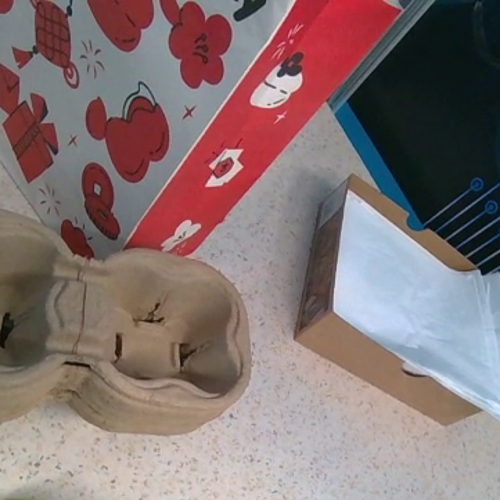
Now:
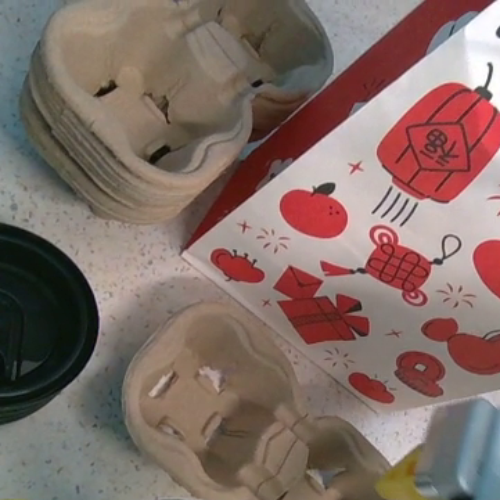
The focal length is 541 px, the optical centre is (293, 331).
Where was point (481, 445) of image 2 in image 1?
out of view
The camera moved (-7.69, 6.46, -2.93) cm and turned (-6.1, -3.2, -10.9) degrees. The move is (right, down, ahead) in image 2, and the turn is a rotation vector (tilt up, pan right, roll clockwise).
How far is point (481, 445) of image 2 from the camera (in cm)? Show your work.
Same point in image 1: out of view, so can't triangulate
Depth ≈ 20.0 cm
